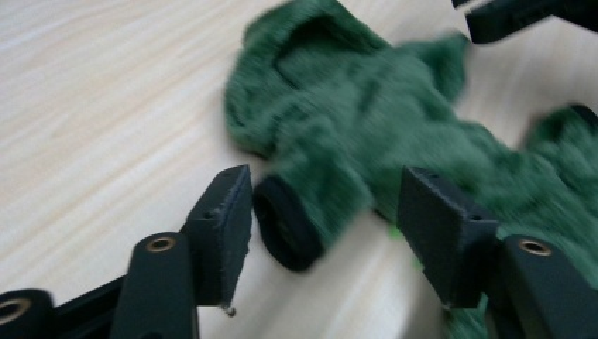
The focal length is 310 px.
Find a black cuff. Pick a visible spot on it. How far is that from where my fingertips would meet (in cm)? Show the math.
Where the fingertips would meet: at (325, 190), depth: about 11.4 cm
Black cuff: at (284, 223), depth: about 12.9 cm
Forward = object depth - fingertip depth = 12.9 - 11.4 = 1.5 cm
Right of the fingertips: about -1.6 cm
Down from the fingertips: about 1.5 cm
Straight-line distance = sqrt(forward^2 + right^2 + down^2) = sqrt(1.5^2 + (-1.6)^2 + 1.5^2) = 2.7 cm
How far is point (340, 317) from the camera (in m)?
0.147
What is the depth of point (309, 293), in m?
0.151
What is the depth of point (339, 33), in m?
0.227
